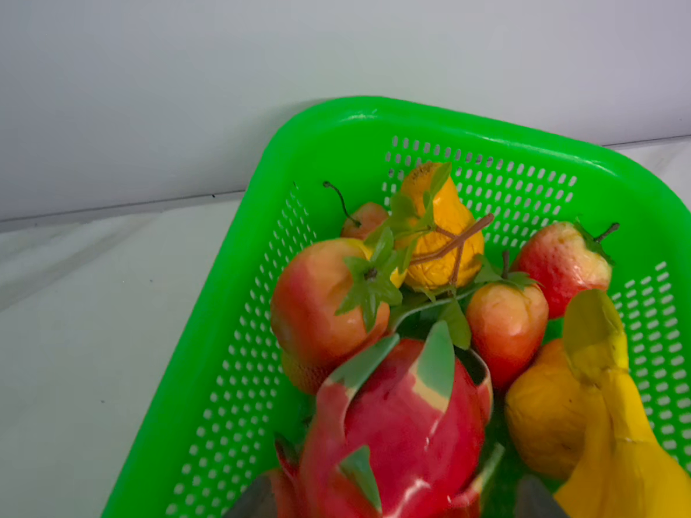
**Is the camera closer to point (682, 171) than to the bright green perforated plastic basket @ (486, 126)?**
no

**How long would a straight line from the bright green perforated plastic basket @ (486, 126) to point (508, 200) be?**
It comes to 5.3 cm.

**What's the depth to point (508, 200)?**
I'd estimate 27.4 cm.

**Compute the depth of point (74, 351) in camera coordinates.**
28.9 cm.

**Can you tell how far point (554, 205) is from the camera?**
26.5 cm, roughly.

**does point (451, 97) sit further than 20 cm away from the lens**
yes

